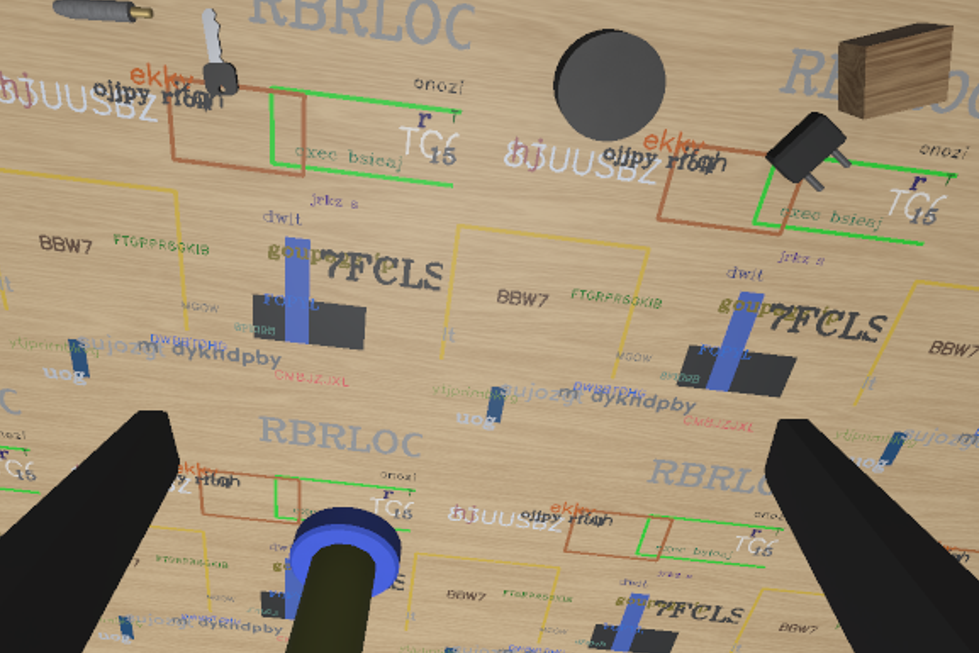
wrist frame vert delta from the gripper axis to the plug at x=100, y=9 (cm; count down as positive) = -5.4
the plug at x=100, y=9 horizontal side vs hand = left
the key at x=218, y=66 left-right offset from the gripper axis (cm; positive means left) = 14.4
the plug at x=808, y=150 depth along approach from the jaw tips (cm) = 26.0
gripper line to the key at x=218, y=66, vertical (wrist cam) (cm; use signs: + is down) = -2.3
